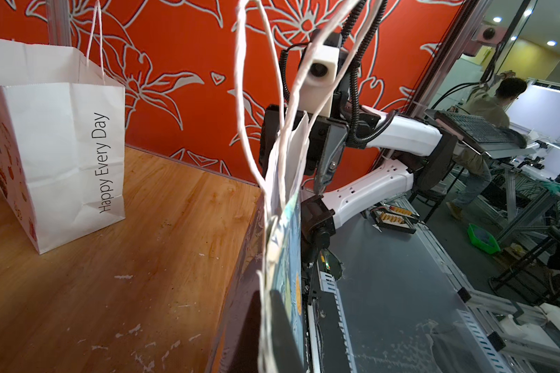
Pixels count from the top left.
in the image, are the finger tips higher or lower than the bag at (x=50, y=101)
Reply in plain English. The finger tips are lower in the image.
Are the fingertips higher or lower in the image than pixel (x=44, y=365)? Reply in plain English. In the image, the fingertips appear higher than pixel (x=44, y=365).
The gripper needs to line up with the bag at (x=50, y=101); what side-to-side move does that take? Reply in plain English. 294 mm to the left, more or less.
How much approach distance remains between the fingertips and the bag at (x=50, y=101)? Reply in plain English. The bag at (x=50, y=101) is 263 mm ahead.
